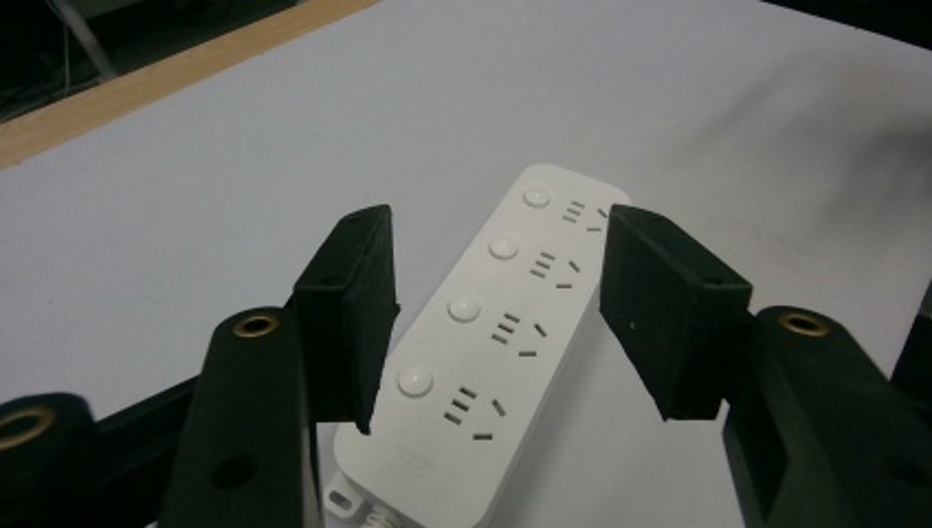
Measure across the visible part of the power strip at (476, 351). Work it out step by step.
Real span ≈ 6.8 cm
Endpoints: (415, 321), (546, 387)
Span in the image = sqrt((546 - 415)^2 + (387 - 321)^2) = 147 px
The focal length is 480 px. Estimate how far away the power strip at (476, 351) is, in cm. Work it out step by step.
Depth = focal length * real span / span in the image = 480 * 6.8 / 147 = 22.2 cm
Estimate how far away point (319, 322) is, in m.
0.076
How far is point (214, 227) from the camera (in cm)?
30.8
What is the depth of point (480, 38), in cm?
45.4
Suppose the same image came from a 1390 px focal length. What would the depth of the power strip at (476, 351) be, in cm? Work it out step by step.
Depth = focal length * real span / span in the image = 1390 * 6.8 / 147 = 64.3 cm
